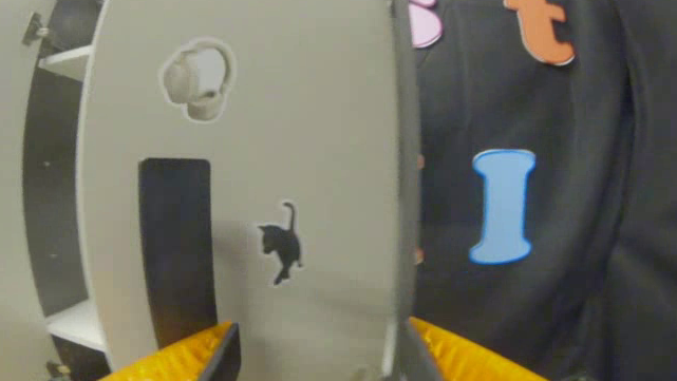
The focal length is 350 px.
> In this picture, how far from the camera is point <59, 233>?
approximately 402 mm
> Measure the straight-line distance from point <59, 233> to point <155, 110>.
approximately 421 mm
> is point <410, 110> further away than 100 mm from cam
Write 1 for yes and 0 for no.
1
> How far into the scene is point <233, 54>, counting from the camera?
approximately 208 mm
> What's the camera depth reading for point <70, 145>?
approximately 429 mm
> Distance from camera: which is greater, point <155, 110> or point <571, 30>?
point <571, 30>
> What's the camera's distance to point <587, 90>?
approximately 701 mm
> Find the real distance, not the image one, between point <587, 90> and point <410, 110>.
approximately 775 mm
